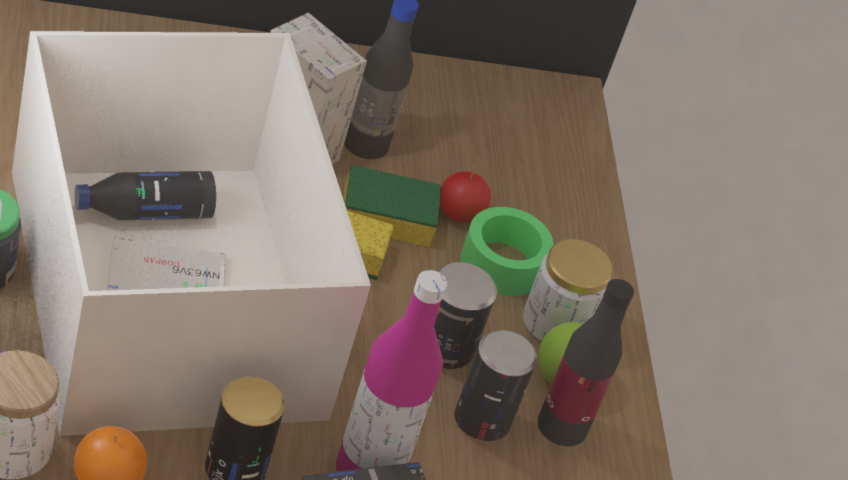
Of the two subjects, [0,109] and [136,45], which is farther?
[0,109]

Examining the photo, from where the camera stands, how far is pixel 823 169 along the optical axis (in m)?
3.977

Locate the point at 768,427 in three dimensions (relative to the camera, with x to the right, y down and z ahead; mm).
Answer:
(564, 307, 3470)

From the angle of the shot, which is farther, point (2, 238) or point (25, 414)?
point (2, 238)

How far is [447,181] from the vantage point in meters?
2.604

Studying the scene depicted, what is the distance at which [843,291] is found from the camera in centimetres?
374.8

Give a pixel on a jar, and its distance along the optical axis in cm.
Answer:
[567,286], 244.4 cm

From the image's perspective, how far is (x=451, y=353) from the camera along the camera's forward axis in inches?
95.42

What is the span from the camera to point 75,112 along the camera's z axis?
245.9 cm

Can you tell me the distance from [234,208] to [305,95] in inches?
8.80

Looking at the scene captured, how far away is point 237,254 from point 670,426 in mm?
1147

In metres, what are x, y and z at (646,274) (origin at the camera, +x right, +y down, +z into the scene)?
(0.384, 0.060, 3.662)

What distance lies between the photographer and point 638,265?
12.052 feet

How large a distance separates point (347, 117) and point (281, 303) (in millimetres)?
466

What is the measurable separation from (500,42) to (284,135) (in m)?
0.481

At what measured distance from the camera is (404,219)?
8.374ft

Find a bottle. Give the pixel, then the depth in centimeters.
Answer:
[151, 195], 246.4 centimeters

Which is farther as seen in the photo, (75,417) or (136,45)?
(136,45)

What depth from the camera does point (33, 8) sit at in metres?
2.728
